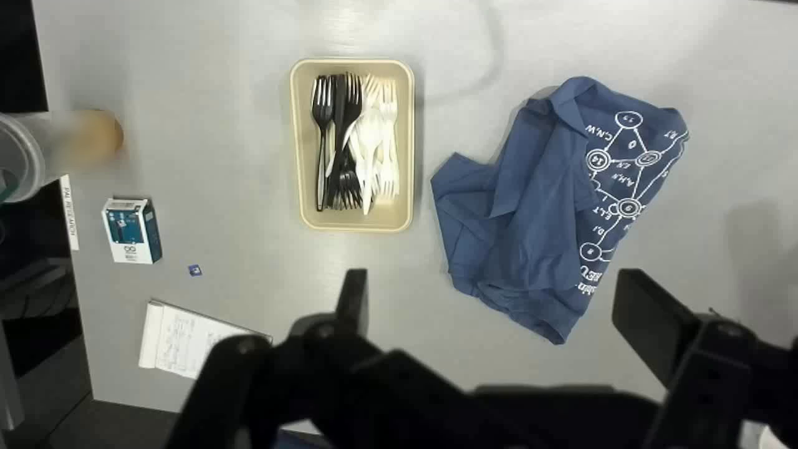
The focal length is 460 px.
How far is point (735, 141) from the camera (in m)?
0.584
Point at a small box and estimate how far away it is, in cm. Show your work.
Position in the image: (128, 230)
Edges: (125, 197), (138, 264)
Apparent span = sqrt((138 - 125)^2 + (264 - 197)^2) = 68 px
True span: about 10.4 cm
Distance = focal length * true span / apparent span = 460 * 10.4 / 68 = 70.4 cm
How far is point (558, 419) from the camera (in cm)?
8.8
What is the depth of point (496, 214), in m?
0.606
